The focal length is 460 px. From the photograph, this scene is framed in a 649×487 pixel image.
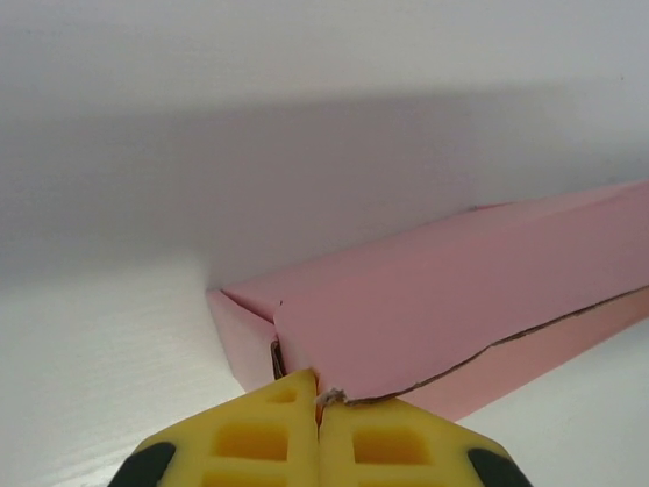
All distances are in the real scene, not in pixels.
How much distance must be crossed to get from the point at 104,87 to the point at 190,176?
4.9 cm

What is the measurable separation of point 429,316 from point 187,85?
0.15 m

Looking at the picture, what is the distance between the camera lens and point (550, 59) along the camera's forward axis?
27.6 cm

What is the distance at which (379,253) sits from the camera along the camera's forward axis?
198mm

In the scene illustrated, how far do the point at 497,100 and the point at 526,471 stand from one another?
0.21 m

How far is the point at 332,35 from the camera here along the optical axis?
22.2cm

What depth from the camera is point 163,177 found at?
190mm

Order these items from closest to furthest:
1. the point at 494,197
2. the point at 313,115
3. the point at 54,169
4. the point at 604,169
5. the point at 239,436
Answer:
the point at 239,436 < the point at 54,169 < the point at 313,115 < the point at 494,197 < the point at 604,169

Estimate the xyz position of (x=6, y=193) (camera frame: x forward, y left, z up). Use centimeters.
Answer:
(16.9, 12.1, 1.9)

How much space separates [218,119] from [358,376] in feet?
0.49

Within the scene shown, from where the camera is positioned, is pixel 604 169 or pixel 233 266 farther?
pixel 604 169

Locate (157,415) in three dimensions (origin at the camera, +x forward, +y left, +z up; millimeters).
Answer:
(187, 68, -70)

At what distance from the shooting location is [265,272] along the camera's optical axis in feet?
0.68

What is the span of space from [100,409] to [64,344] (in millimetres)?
29

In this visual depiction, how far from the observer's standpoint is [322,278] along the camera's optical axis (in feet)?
0.57

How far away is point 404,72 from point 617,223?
0.471 feet

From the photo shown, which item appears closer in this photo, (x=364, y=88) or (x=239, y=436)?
(x=239, y=436)

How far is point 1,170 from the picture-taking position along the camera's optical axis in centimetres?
16.8

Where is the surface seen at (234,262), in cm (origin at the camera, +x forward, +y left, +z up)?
(20.1, 4.0, -0.8)

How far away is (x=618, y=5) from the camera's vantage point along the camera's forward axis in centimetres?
30.1

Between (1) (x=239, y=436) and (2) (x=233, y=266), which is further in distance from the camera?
(2) (x=233, y=266)

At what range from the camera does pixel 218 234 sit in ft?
0.65

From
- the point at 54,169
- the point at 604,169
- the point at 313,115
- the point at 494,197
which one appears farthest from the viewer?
the point at 604,169
